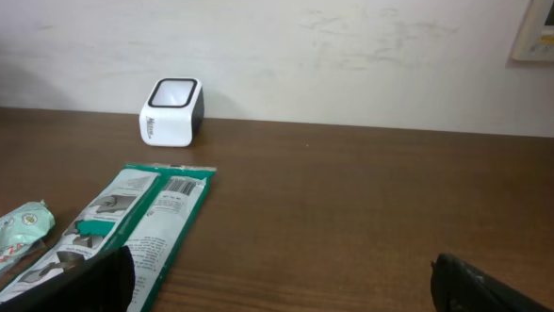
How far away from the viewer does the spot at pixel (6, 69) sit?
66.0 centimetres.
How far away from the viewer does the spot at pixel (408, 293) sit?
28.1 centimetres.
How far away from the viewer does the spot at pixel (296, 74) sit?
58.0 centimetres.
How far away from the viewer does the spot at pixel (521, 113) sit?
55.9 centimetres.
How far away from the viewer does the spot at pixel (439, 280) sit?
9.1 centimetres.
